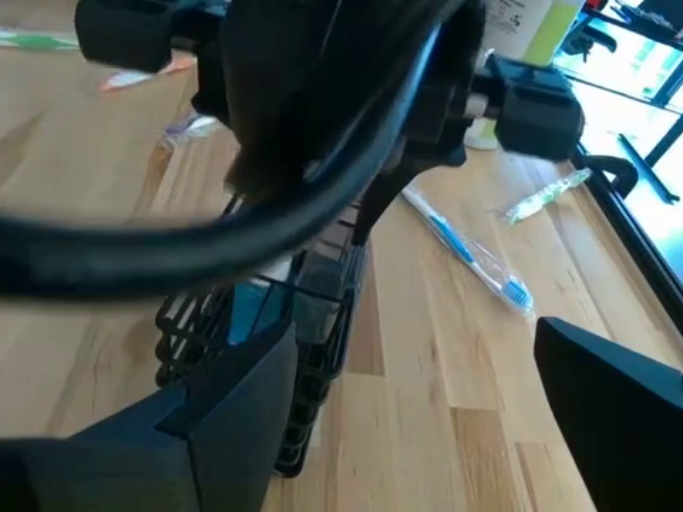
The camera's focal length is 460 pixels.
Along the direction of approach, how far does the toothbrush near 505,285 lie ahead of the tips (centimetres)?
26.3
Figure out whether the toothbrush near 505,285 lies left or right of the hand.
right
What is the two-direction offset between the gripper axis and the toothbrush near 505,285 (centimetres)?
9.5 to the right / 10.7 down
